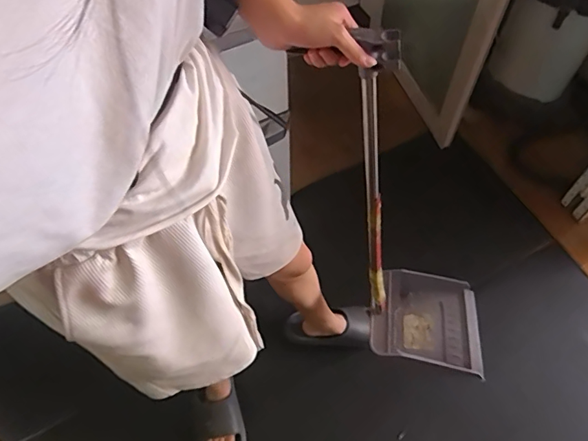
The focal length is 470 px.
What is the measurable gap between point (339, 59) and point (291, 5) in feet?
0.261

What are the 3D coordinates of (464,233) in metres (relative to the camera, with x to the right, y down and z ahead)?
(0.582, 0.043, 1.548)

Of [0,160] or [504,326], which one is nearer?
[0,160]

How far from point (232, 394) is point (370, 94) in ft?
3.054

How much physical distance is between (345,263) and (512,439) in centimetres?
67.2

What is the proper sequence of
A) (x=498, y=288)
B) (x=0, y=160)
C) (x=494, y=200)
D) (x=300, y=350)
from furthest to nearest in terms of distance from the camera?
(x=494, y=200) → (x=498, y=288) → (x=300, y=350) → (x=0, y=160)

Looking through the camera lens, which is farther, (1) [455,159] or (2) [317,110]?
(1) [455,159]

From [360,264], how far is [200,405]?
626mm

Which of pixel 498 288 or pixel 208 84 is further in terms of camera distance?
pixel 498 288

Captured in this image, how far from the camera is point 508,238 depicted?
1519 millimetres

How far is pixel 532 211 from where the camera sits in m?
1.548

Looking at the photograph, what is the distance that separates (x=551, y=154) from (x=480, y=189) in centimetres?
28.6

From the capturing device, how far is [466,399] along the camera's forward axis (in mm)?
1192

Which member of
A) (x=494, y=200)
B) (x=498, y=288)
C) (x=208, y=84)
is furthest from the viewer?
(x=494, y=200)

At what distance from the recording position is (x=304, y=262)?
0.921 m

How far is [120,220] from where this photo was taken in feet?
1.380

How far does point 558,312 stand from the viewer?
1.350 metres

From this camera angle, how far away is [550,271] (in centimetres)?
142.3

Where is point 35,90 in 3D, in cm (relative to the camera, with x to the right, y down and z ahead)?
(-12.1, -6.1, 22.8)

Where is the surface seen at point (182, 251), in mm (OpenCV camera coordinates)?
(-119, 33, 509)

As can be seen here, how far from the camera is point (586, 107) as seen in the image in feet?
5.616

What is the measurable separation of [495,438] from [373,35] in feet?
3.502

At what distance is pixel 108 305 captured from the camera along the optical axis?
0.489 metres
